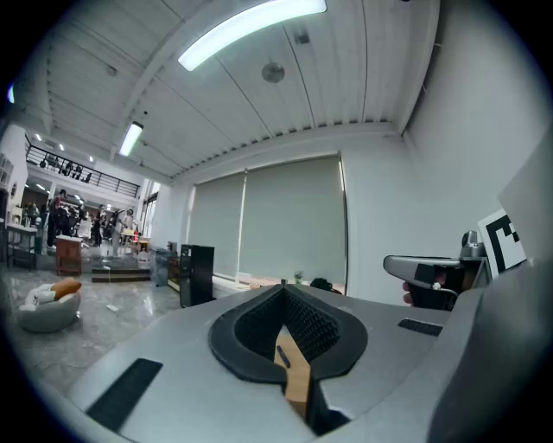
> Do you think pixel (166, 283) or pixel (397, 247) is closer to the camera?
Pixel (397, 247) is nearer the lens.
> Need to know if pixel (343, 183) is further from the camera than pixel (261, 176).
No.
> What's the camera's distance to pixel (378, 194)?
It's roughly 138 centimeters from the lens.
> What distance is pixel (361, 250) from the camera at?
Looks like 136 centimeters.
> distance from camera to pixel (217, 291)?
I'd estimate 202 centimeters.
